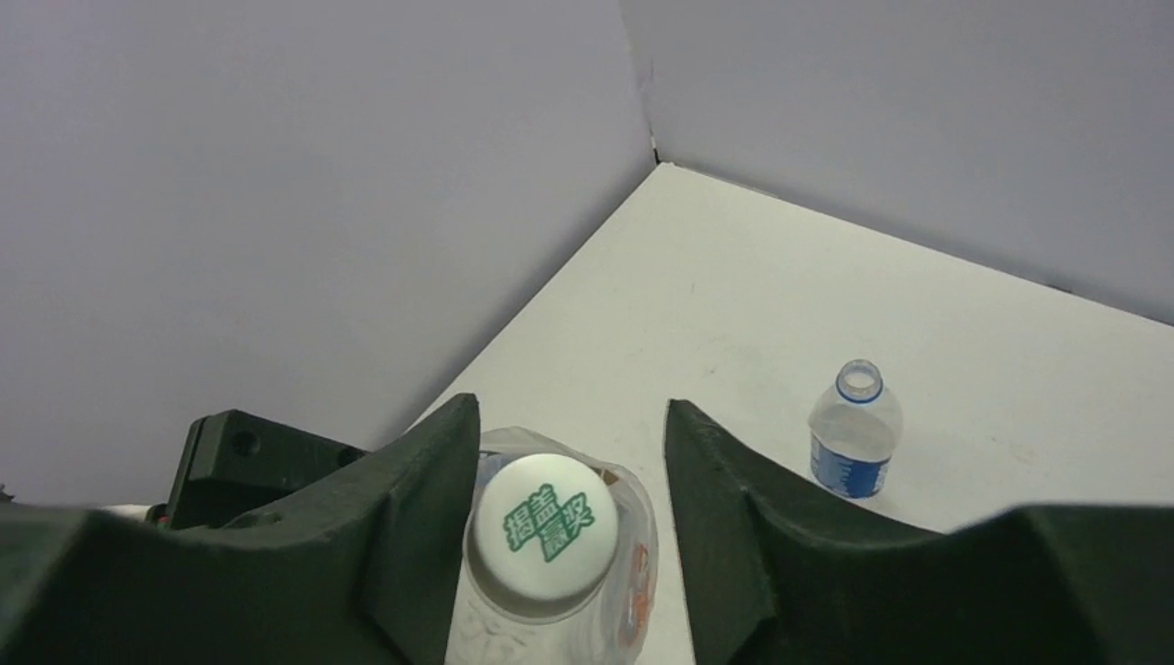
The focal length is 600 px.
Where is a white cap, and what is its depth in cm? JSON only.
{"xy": [544, 532], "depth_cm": 12.1}
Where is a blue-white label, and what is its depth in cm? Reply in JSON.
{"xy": [849, 477], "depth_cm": 49.9}
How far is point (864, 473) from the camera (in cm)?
48.6
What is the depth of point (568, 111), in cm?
78.9
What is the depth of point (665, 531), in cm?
62.3
